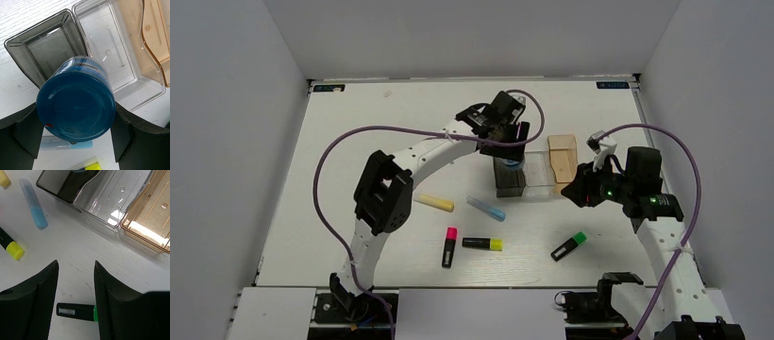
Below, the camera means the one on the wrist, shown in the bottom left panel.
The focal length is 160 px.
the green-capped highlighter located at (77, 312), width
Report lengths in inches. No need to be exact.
1

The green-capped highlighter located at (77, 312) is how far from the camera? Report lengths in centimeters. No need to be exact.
28

